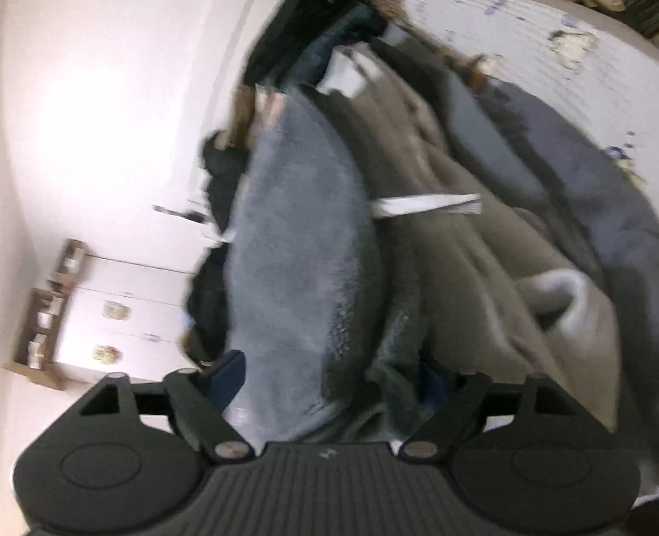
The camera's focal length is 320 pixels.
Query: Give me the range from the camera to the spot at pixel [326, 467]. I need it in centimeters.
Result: 5.0
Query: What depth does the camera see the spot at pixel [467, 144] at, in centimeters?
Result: 23.0
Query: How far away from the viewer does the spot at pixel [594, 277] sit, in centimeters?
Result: 13.3
